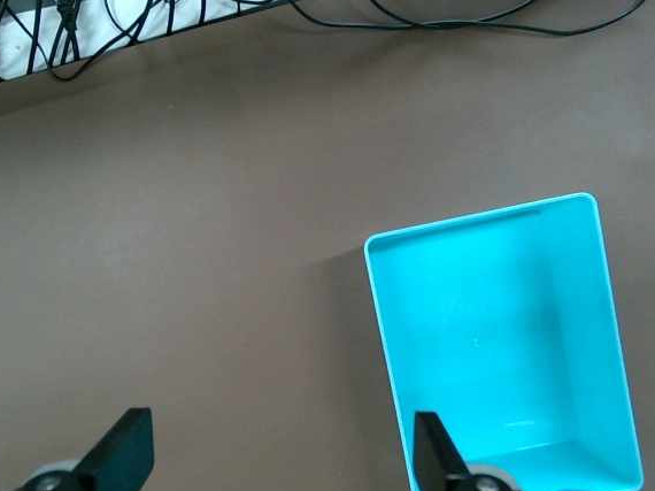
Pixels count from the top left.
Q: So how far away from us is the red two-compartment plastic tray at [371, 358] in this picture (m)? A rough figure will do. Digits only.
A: red two-compartment plastic tray not found
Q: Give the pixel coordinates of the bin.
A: [498, 350]
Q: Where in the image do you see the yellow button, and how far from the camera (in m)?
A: can't see any yellow button
